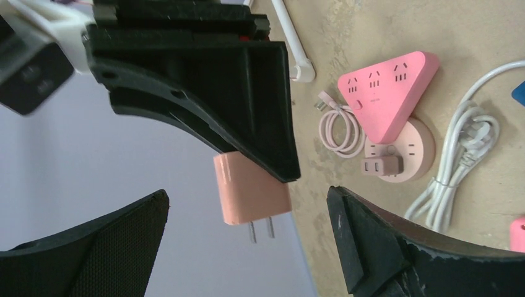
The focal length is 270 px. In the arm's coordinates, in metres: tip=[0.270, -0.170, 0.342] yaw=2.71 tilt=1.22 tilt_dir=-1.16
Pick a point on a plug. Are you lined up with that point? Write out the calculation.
Plug: pixel (254, 195)
Going straight down, the gripper lands at: (520, 152)
Error right in the image ≈ -0.006 m
Error up in the image ≈ -0.003 m
Image right, in the arm's axes = (cos(yaw), sin(yaw)) = (cos(2.71), sin(2.71)) = (-0.908, 0.418)
Image up, in the arm's axes = (-sin(yaw), cos(yaw)) = (-0.418, -0.908)
Move = error right × image right + error up × image up = -0.006 × (-0.908, 0.418) + (-0.003) × (-0.418, -0.908) = (0.007, 0.000) m
New position = tip + move = (0.270, -0.170) + (0.007, 0.000) = (0.277, -0.170) m
Length of the move = √(0.007² + 0.000²) = 0.007 m
Lined up (within 0.02 m)? 0.007 < 0.02, so yes
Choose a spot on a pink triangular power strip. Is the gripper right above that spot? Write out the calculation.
Pink triangular power strip: pixel (381, 89)
Going straight down, the gripper lands at: (520, 152)
Error right in the image ≈ -0.139 m
Error up in the image ≈ 0.074 m
Image right, in the arm's axes = (cos(yaw), sin(yaw)) = (cos(2.71), sin(2.71)) = (-0.908, 0.418)
Image up, in the arm's axes = (-sin(yaw), cos(yaw)) = (-0.418, -0.908)
Move = error right × image right + error up × image up = -0.139 × (-0.908, 0.418) + 0.074 × (-0.418, -0.908) = (0.095, -0.125) m
New position = tip + move = (0.270, -0.170) + (0.095, -0.125) = (0.365, -0.295) m
Length of the move = √(0.095² + (-0.125)²) = 0.157 m
Lined up (within 0.02 m)? 0.157 ≥ 0.02, so no
